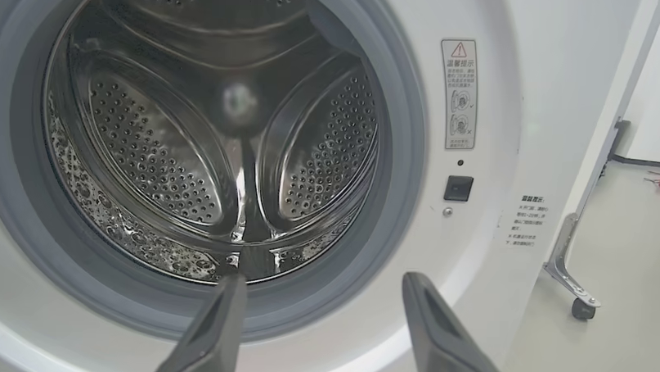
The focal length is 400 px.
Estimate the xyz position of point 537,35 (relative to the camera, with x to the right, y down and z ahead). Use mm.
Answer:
(145, -104, 297)

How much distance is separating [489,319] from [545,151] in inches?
6.44

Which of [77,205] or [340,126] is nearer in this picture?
[77,205]

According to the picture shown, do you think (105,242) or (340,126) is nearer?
(105,242)

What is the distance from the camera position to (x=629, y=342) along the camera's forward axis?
92.8 centimetres

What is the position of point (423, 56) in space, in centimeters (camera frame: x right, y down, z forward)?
(6.7, -9.3, 30.5)

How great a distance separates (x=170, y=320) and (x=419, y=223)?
242 millimetres

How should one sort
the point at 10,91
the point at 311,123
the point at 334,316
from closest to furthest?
the point at 10,91, the point at 334,316, the point at 311,123

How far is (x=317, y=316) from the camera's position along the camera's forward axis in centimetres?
36.9

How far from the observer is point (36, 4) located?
252mm

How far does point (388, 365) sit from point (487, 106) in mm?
261

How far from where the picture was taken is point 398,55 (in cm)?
29.9

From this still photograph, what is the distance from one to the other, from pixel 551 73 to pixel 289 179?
1.476 ft

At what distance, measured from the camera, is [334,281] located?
0.361m

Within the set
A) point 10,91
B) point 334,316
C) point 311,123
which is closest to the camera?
point 10,91

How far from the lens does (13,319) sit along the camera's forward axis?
31.1 centimetres

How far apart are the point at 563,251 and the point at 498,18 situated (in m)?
1.012

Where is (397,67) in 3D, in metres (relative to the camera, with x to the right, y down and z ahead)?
(0.048, -0.083, 0.300)

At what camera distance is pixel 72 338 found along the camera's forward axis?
0.330 meters

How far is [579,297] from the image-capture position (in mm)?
1007

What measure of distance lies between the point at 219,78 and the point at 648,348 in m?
1.121

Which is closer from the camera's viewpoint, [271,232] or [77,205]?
[77,205]

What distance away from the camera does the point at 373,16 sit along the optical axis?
290 millimetres
